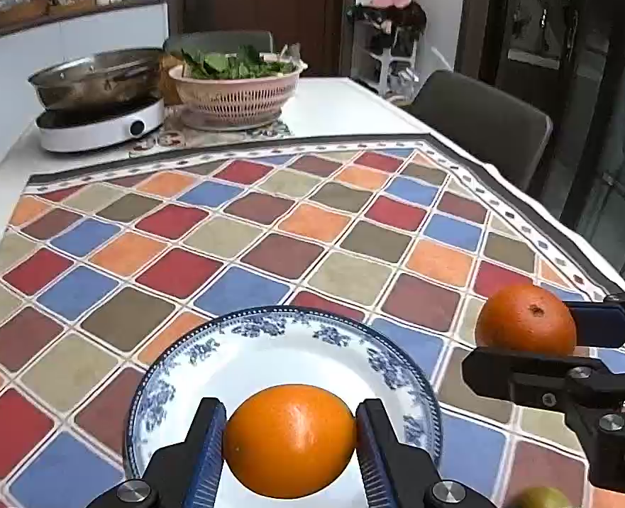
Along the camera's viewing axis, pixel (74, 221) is 502 millimeters out.
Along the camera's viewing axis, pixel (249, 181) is 596 millimeters out.
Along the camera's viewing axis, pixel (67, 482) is 232 millimeters out.
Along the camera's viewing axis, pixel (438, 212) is 560 millimeters out.
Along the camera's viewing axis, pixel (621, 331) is 138 millimeters out.
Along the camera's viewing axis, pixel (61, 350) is 329 millimeters out.
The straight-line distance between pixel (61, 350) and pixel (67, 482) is 131 millimeters.
